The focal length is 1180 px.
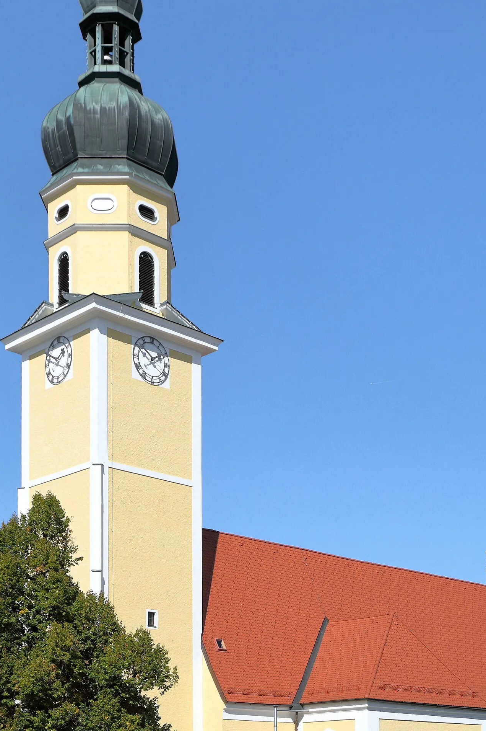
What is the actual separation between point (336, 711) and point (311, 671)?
2.54 meters

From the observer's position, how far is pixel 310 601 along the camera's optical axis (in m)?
41.1

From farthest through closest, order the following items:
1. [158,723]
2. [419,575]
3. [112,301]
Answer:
[419,575], [112,301], [158,723]

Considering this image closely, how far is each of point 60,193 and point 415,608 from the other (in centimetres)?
2090

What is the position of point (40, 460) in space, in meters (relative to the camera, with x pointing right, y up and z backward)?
(-6.41, -3.02, -37.31)

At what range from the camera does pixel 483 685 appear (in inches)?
1782

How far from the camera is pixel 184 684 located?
35.7 m

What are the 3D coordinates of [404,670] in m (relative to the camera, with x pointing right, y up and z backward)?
(5.03, -9.50, -36.14)

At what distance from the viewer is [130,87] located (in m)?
39.3

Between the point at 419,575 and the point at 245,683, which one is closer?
the point at 245,683

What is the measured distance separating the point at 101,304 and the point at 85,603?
1012 cm

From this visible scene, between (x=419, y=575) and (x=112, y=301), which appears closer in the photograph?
(x=112, y=301)

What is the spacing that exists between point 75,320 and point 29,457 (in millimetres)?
4778

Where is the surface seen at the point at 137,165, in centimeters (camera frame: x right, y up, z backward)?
(-341, 648, -3890)

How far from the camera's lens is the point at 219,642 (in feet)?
122

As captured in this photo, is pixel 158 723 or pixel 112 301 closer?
pixel 158 723

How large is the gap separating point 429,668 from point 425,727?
2076 mm

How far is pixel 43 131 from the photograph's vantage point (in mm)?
39755

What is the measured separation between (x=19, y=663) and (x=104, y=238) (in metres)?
15.0

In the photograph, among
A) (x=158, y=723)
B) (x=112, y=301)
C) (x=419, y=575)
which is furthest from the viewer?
(x=419, y=575)

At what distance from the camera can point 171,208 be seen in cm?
3967

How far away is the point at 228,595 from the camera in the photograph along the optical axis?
3888 cm

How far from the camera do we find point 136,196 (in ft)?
126
